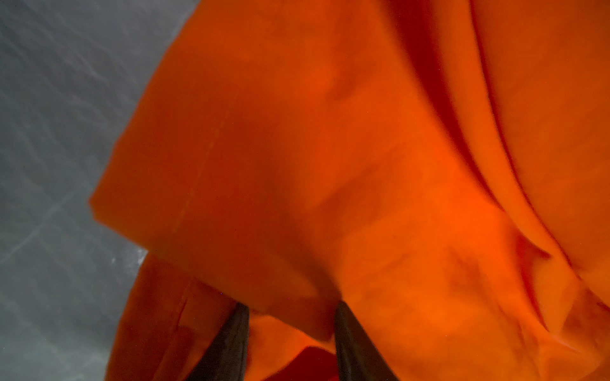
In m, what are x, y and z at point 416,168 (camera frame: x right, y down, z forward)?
(0.050, -0.009, 0.086)

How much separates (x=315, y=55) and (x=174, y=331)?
0.11 metres

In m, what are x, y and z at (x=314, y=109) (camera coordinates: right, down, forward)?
(0.008, -0.028, 0.078)

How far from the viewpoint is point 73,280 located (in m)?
0.08

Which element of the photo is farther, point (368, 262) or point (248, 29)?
point (368, 262)

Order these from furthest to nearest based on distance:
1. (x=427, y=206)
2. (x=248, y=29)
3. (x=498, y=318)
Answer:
(x=498, y=318), (x=427, y=206), (x=248, y=29)

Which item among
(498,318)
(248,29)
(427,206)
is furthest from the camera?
(498,318)

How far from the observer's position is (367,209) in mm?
87

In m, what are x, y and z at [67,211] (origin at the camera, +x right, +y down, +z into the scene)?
(-0.078, 0.006, 0.074)

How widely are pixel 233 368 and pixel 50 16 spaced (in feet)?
0.39

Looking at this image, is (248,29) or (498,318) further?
(498,318)

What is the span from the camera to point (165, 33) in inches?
2.77

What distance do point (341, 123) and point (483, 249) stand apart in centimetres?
9.4

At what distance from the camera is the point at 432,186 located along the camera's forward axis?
8.9 cm

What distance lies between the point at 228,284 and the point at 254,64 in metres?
0.08

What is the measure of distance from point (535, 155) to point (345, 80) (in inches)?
3.23

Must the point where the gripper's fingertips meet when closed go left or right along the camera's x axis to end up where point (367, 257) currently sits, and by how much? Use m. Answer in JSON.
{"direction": "right", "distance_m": 0.033}

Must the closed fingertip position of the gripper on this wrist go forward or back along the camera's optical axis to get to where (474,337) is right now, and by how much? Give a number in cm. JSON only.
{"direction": "forward", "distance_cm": 2.0}

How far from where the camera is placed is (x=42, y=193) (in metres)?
0.07

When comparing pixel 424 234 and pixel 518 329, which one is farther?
pixel 518 329

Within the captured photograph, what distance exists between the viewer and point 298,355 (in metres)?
0.10

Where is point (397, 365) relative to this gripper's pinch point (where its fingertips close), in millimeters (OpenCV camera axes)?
(55, 34, 17)

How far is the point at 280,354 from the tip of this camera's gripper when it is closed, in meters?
0.02

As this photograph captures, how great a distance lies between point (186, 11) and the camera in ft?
0.23

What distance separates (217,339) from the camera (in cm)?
7.1

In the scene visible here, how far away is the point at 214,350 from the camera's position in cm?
6.7
